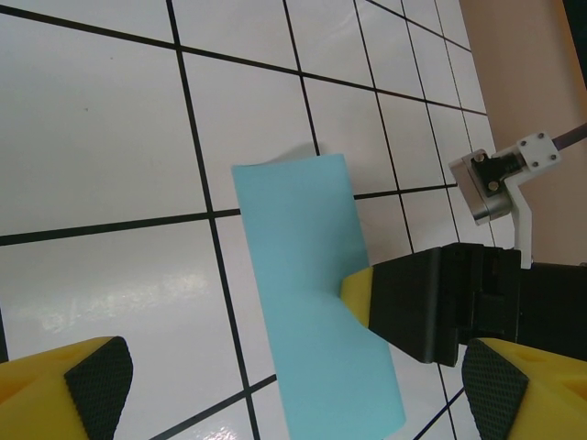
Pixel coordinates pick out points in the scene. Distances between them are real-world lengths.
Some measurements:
So how far is the spot at column 141, row 253 from the spot at column 293, row 249? Tell me briefly.
About 9.9 centimetres, straight-line.
So how far is the spot at column 453, row 91 from the spot at column 385, row 426? Tell me briefly.
About 41.0 centimetres, straight-line.
So how far is the spot at column 24, row 139 from the spot at column 297, row 273? Tell me briefly.
About 16.1 centimetres, straight-line.
Which has the lower depth value, the spot at column 297, row 273 or the spot at column 537, row 48? Answer in a sentence.
It looks like the spot at column 297, row 273 is nearer.
Depth comparison between the spot at column 453, row 91 and the spot at column 293, row 249: which is farther? Tell me briefly.
The spot at column 453, row 91 is further.
Give me the range from the camera to the spot at column 141, row 253. Tell me briefly.
Approximately 17.6 centimetres.
Depth estimate for the spot at column 385, row 426, please. Answer in a sentence.
The camera is 26.8 centimetres from the spot at column 385, row 426.
